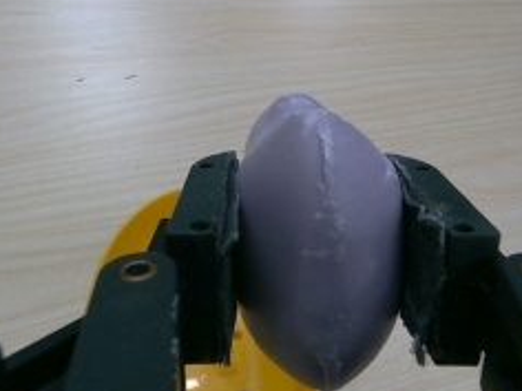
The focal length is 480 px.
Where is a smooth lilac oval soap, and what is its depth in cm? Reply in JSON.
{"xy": [319, 191], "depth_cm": 7.7}
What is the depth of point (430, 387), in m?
0.22
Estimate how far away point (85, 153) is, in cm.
28.6
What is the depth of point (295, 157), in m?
0.08
